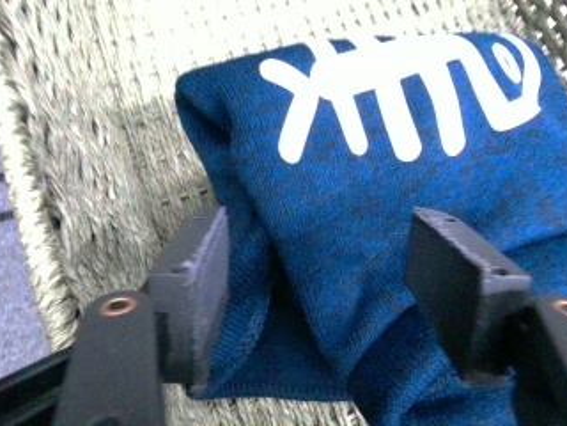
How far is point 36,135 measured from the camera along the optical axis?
0.322 feet

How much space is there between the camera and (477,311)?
2.77 inches

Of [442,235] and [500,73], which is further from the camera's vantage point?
[500,73]

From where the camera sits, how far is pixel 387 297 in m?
0.14

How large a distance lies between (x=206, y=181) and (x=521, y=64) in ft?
0.54

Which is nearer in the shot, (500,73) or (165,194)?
(500,73)

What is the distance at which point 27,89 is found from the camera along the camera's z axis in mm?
102

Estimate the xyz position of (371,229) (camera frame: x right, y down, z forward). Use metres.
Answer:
(0.033, 0.006, 0.144)

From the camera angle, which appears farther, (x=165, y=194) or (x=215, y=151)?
(x=165, y=194)

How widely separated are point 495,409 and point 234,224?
0.10m

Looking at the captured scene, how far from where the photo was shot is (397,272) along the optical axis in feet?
0.47

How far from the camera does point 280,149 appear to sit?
5.31 inches

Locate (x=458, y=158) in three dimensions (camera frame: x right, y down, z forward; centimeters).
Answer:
(6.9, -2.1, 15.1)

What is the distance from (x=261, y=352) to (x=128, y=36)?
0.19m

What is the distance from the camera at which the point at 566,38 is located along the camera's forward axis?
0.22 m

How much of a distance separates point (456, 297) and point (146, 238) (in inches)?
5.82

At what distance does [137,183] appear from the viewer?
194 millimetres

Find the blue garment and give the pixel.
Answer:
(443,203)
